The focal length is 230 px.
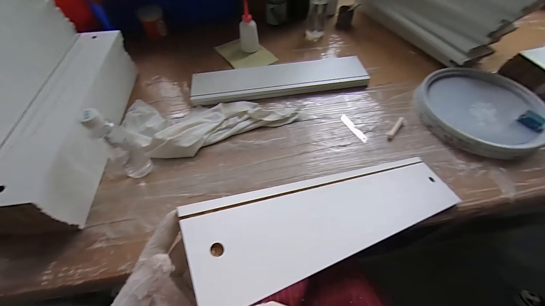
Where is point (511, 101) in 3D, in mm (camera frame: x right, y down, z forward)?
(681, -149, 655)

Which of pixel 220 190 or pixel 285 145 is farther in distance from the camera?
pixel 285 145

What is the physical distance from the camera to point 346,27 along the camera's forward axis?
93.6 cm

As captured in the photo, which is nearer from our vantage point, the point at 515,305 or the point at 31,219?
the point at 31,219

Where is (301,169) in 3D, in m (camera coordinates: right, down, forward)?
(0.067, 0.039, 0.532)

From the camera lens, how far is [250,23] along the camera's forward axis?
0.759 metres

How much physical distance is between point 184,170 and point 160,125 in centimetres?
14.3

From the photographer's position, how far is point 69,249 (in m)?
0.441

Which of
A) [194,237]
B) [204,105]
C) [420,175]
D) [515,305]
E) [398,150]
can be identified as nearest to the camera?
[194,237]

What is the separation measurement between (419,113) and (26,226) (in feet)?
2.941

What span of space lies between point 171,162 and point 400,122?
0.590 m

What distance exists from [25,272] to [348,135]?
0.729 meters

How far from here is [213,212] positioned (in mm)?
275

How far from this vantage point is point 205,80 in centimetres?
69.9

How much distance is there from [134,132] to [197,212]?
1.333 feet

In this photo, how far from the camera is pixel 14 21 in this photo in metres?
0.459

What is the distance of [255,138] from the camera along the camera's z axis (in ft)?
1.935

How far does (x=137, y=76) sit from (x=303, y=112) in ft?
1.813

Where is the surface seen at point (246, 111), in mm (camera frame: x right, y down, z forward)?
(-72, -112, 625)

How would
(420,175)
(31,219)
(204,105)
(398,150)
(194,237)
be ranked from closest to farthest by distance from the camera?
(194,237), (31,219), (420,175), (398,150), (204,105)

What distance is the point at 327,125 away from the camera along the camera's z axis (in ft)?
2.011

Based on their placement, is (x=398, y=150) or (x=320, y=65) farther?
(x=320, y=65)

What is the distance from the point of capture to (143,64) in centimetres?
76.4
